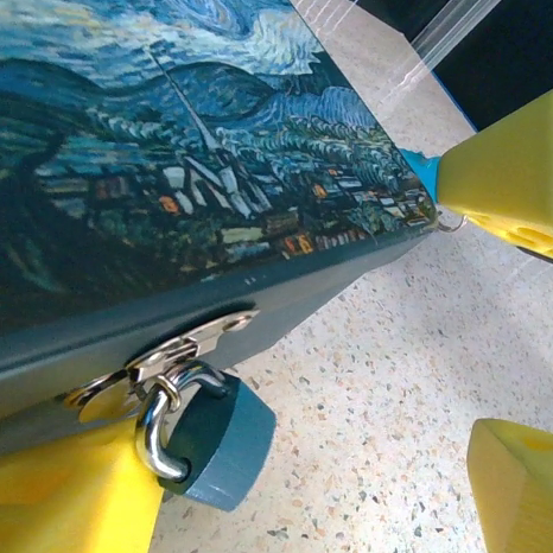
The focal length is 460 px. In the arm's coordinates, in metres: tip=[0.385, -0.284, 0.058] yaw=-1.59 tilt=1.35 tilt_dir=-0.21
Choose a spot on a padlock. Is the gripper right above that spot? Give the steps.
Padlock: at (202, 437)
Spot straight below the gripper: (203, 505)
Offset right in the image ~ -0.021 m
Offset up in the image ~ -0.003 m
Image right, in the arm's axes = (cos(yaw), sin(yaw)) = (cos(-1.59), sin(-1.59)) = (-0.019, -1.000)
Image up, in the arm's axes = (-sin(yaw), cos(yaw)) = (1.000, -0.019)
Move = offset right * image right + offset up * image up = -0.021 * (-0.019, -1.000) + (-0.003) * (1.000, -0.019) = (-0.003, 0.021) m
New position = tip + move = (0.385, -0.284) + (-0.003, 0.021) = (0.382, -0.263) m
Length of the move = sqrt((-0.003)**2 + 0.021**2) = 0.021 m
Lined up (within 0.02 m)? 0.021 >= 0.02, so no
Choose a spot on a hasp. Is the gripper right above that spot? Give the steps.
Hasp: at (186, 344)
Spot straight below the gripper: (203, 505)
Offset right in the image ~ -0.036 m
Offset up in the image ~ -0.002 m
Image right, in the arm's axes = (cos(yaw), sin(yaw)) = (cos(-1.59), sin(-1.59)) = (-0.019, -1.000)
Image up, in the arm's axes = (-sin(yaw), cos(yaw)) = (1.000, -0.019)
Move = offset right * image right + offset up * image up = -0.036 * (-0.019, -1.000) + (-0.002) * (1.000, -0.019) = (-0.001, 0.036) m
New position = tip + move = (0.385, -0.284) + (-0.001, 0.036) = (0.384, -0.248) m
Length of the move = sqrt((-0.001)**2 + 0.036**2) = 0.036 m
Lined up (within 0.02 m)? 0.036 >= 0.02, so no
